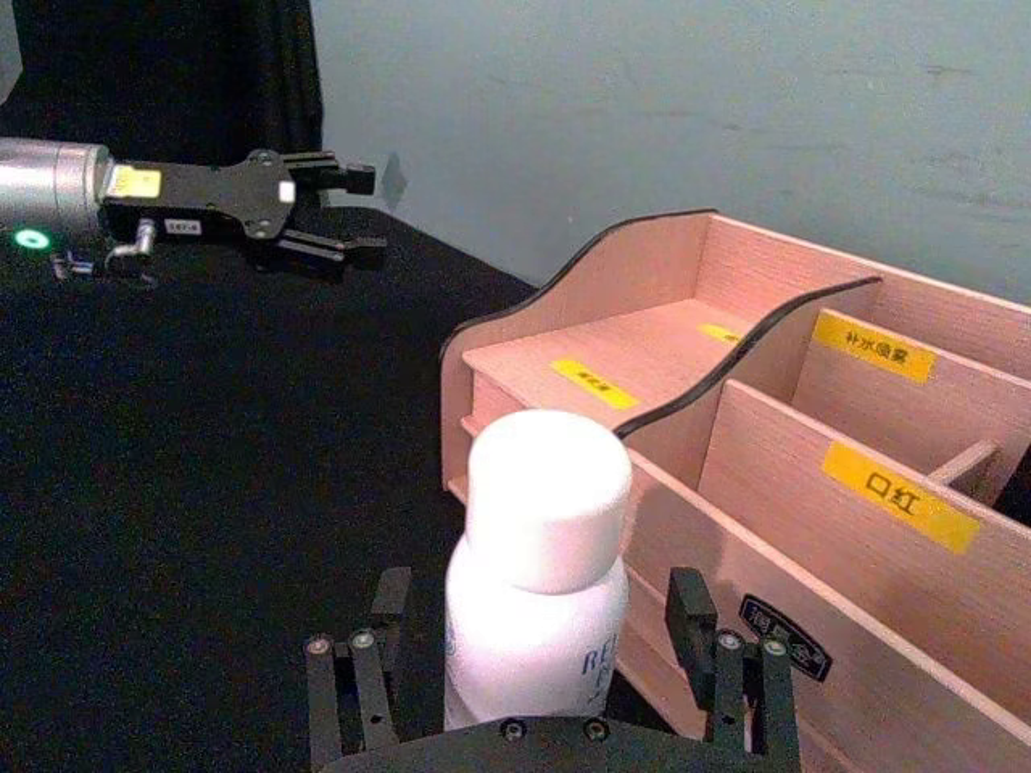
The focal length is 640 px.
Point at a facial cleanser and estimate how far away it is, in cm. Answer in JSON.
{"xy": [535, 598], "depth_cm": 13.5}
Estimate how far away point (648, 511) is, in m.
0.23
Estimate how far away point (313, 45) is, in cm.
92.5
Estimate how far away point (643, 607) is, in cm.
26.0
